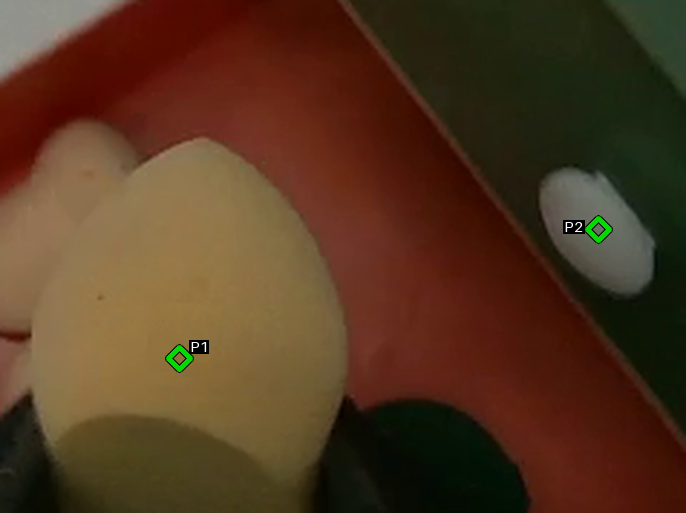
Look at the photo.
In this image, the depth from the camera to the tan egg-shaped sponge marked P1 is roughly 118 millimetres.
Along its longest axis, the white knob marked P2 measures 22 millimetres.
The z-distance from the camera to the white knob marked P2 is 169 millimetres.
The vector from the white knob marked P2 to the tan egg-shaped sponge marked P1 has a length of 82 millimetres.
